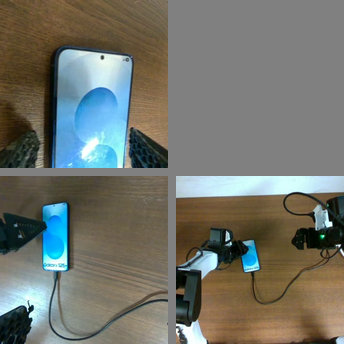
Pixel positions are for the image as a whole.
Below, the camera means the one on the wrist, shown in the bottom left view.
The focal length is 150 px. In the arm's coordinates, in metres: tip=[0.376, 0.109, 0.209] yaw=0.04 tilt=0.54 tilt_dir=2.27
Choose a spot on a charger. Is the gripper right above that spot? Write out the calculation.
Charger: pixel (110, 323)
Going straight down, the gripper lands at: (140, 276)
Error right in the image ≈ -0.061 m
Error up in the image ≈ -0.103 m
Image right, in the arm's axes = (cos(yaw), sin(yaw)) = (cos(0.04), sin(0.04)) = (0.999, 0.040)
Image up, in the arm's axes = (-sin(yaw), cos(yaw)) = (-0.040, 0.999)
Move = error right * image right + error up * image up = -0.061 * (0.999, 0.040) + (-0.103) * (-0.040, 0.999) = (-0.057, -0.105) m
Goal = tip + move = (0.376, 0.109) + (-0.057, -0.105) = (0.319, 0.004) m
Distance to move = sqrt((-0.057)^2 + (-0.105)^2) = 0.119 m
Lined up (within 0.02 m)? 0.119 >= 0.02, so no
